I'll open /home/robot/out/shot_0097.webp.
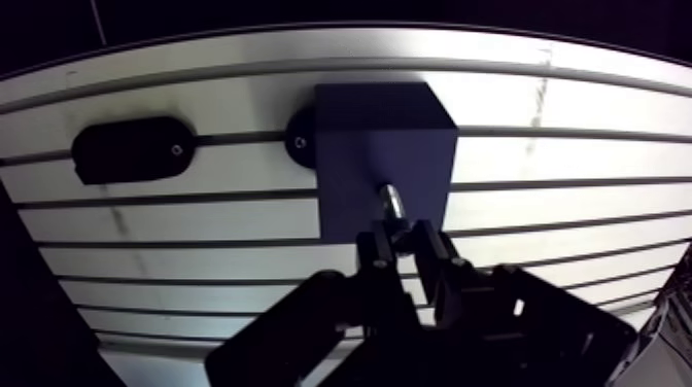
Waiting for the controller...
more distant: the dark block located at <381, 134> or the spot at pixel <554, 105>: spot at pixel <554, 105>
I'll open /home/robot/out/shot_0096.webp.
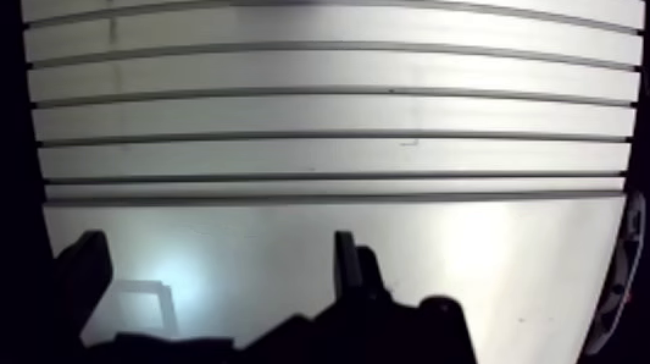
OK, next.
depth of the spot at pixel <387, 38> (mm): 496
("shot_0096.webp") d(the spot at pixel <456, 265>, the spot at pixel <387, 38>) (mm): 298
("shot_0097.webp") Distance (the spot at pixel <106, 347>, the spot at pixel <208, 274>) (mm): 231
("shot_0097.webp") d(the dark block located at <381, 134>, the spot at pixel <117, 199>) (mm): 234
